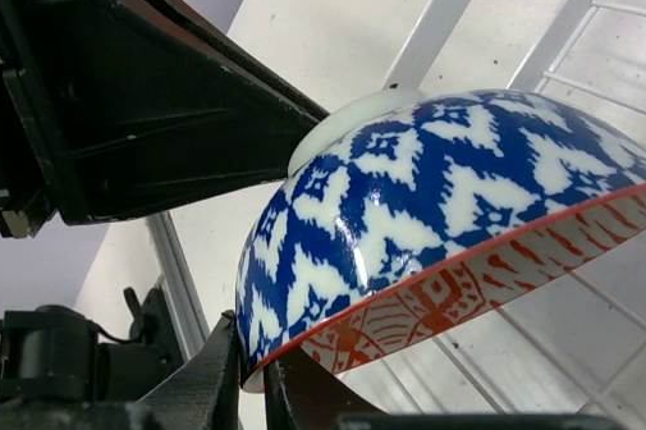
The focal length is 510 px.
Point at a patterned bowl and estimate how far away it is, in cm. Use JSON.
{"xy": [450, 205], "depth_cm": 8.2}
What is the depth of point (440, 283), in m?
0.164
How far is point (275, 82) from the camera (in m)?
0.160
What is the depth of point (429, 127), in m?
0.094
